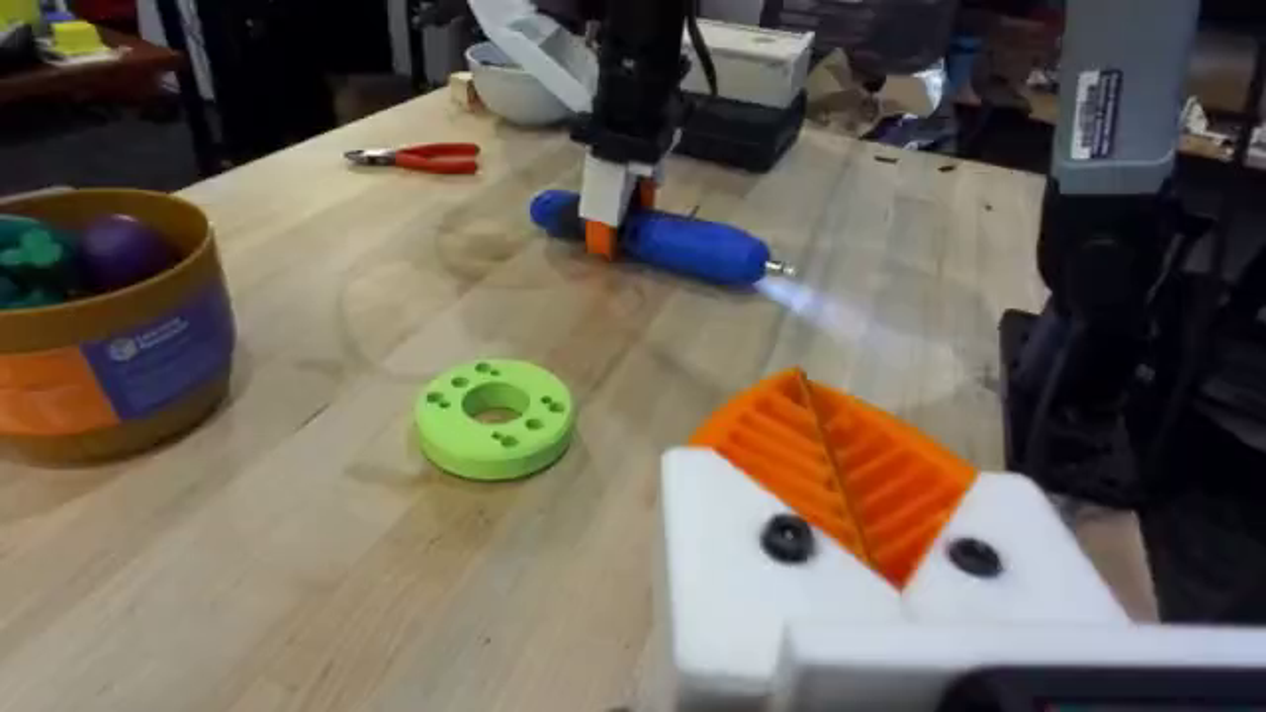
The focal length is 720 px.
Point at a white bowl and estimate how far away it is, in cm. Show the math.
Position in the image: (517, 97)
Opposite edges: (465, 55), (548, 123)
Size in the image = sqrt((548 - 465)**2 + (123 - 55)**2) = 107 px
True size ~ 11.7 cm
Depth = focal length * true size / size in the image = 720 * 11.7 / 107 = 78.7 cm
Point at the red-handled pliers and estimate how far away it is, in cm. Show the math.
Position in the image: (446, 159)
Opposite edges: (347, 158), (473, 158)
Size in the image = 473 - 347 = 126 px
True size ~ 12.6 cm
Depth = focal length * true size / size in the image = 720 * 12.6 / 126 = 72.0 cm
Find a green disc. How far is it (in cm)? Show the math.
Position in the image: (495, 412)
Opposite edges: (416, 420), (574, 420)
Size in the image = 574 - 416 = 158 px
True size ~ 8.6 cm
Depth = focal length * true size / size in the image = 720 * 8.6 / 158 = 39.2 cm
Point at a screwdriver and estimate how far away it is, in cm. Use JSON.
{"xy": [705, 250], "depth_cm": 57.1}
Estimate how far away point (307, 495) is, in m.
0.369
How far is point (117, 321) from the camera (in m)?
0.334
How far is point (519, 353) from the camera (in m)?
0.485
